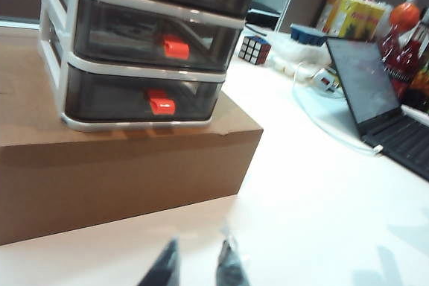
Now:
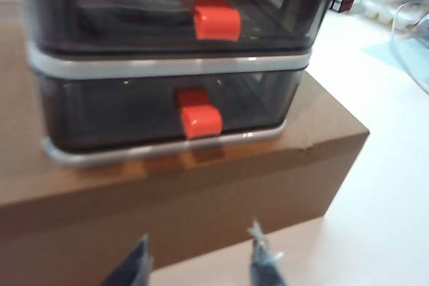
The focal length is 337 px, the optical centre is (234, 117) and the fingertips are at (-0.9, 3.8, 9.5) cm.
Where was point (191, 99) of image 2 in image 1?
[156, 94]
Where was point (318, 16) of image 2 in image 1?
[229, 55]
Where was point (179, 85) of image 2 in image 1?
[148, 87]
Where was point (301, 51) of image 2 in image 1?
[221, 72]
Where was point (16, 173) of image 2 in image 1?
[47, 130]
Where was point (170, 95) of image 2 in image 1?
[143, 92]
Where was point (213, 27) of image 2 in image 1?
[175, 52]
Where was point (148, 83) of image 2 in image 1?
[132, 83]
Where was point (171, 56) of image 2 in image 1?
[149, 66]
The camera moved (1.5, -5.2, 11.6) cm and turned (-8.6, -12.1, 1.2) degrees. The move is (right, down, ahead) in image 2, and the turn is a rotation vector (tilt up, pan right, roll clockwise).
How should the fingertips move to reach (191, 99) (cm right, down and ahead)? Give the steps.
In image 1: (156, 94)
Lens distortion: small
Corrected for the turn = (156, 94) rotated by (8.6, 12.1, -1.2) degrees = (227, 44)
Shift in y = 44 - 99 = -55 px
Pixels from centre = 44 - 117 = -73 px
Depth = (focal length × move down - pixels from centre × move ahead) / shift = (337 × (-5.2) - (-73) × 11.6) / (-55) = (-1752.4 - (-846.8)) / (-55) = -905.6 / (-55) = 16.5 cm
Right of the camera = (x - centre x) × depth / focal length = (191 - 234) × 16.5 / 337 = -2.1 cm
Down from the camera = (y - centre y) × depth / focal length = (99 - 117) × 16.5 / 337 = -0.9 cm
Offset = (right, down, depth) - fingertips = (-2.1, -0.9, 16.5) - (-0.9, 3.8, 9.5) = (-1.2, -4.7, 7.0) cm
Would the fingertips close on that exact spot? no
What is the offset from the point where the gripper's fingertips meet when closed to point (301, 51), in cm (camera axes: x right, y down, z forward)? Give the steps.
In image 1: (221, 72)
Lens distortion: small
Corrected for the turn = (221, 72) rotated by (8.6, 12.1, -1.2) degrees = (292, 17)
Shift in y = 17 - 51 = -34 px
Pixels from centre = 17 - 117 = -100 px
Depth = (focal length × move down - pixels from centre × move ahead) / shift = (337 × (-5.2) - (-100) × 11.6) / (-34) = (-1752.4 - (-1160)) / (-34) = -592.4 / (-34) = 17.4 cm
Right of the camera = (x - centre x) × depth / focal length = (301 - 234) × 17.4 / 337 = 3.5 cm
Down from the camera = (y - centre y) × depth / focal length = (51 - 117) × 17.4 / 337 = -3.4 cm
Offset = (right, down, depth) - fingertips = (3.5, -3.4, 17.4) - (-0.9, 3.8, 9.5) = (4.4, -7.2, 7.9) cm
Would the fingertips close on that exact spot? no
